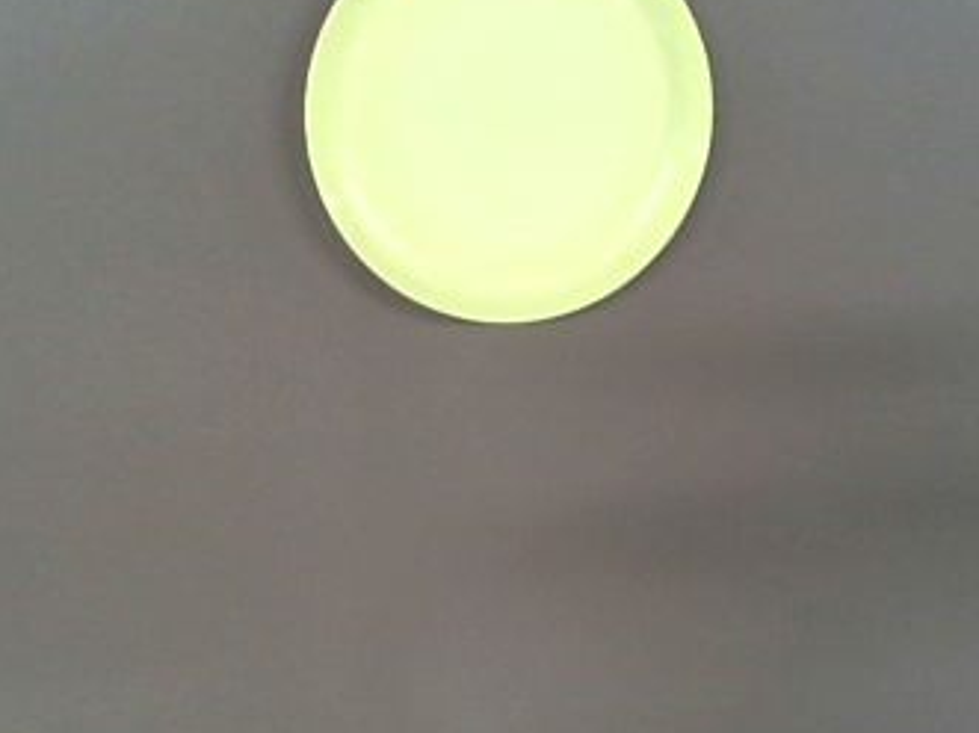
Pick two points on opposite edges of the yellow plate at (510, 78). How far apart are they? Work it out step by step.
True size ≈ 18.4 cm
Edges: (306, 110), (711, 110)
Size in the image = 711 - 306 = 405 px
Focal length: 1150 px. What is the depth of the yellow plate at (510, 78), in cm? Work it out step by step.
Distance = focal length * true size / size in the image = 1150 * 18.4 / 405 = 52.2 cm
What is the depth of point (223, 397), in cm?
55.5
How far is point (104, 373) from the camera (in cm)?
54.8
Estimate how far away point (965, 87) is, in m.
0.54
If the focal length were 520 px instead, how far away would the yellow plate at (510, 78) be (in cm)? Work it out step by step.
Distance = focal length * true size / size in the image = 520 * 18.4 / 405 = 23.6 cm
